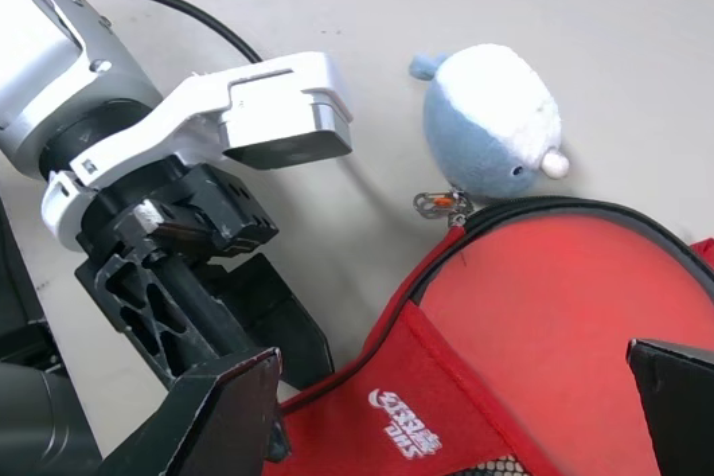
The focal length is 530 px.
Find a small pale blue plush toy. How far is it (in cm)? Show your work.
Location: (494, 124)
Endpoints: (475, 45), (508, 198)
Apparent span = sqrt((508 - 475)^2 + (198 - 45)^2) = 157 px
Actual span: about 8.4 cm
Distance = focal length * actual span / apparent span = 530 * 8.4 / 157 = 28.4 cm
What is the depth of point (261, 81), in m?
0.169
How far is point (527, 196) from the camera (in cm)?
31.2
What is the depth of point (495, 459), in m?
0.240
